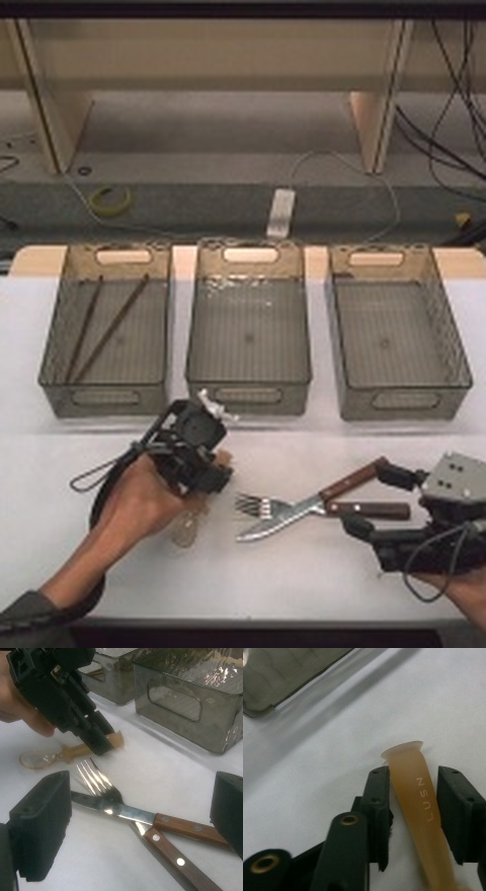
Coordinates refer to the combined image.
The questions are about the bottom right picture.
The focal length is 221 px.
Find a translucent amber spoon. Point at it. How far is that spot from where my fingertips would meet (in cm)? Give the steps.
Where the fingertips would meet: at (414, 784), depth ≈ 11.4 cm
Translucent amber spoon: at (419, 804), depth ≈ 9.1 cm
Forward = object depth - fingertip depth = 9.1 - 11.4 = -2.3 cm
Right of the fingertips ≈ 0.0 cm
Down from the fingertips ≈ 0.7 cm
Straight-line distance = sqrt(forward^2 + right^2 + down^2) = sqrt((-2.3)^2 + 0.0^2 + 0.7^2) = 2.4 cm
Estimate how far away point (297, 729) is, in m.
0.117
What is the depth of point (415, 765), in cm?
9.3
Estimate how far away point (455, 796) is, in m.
0.076
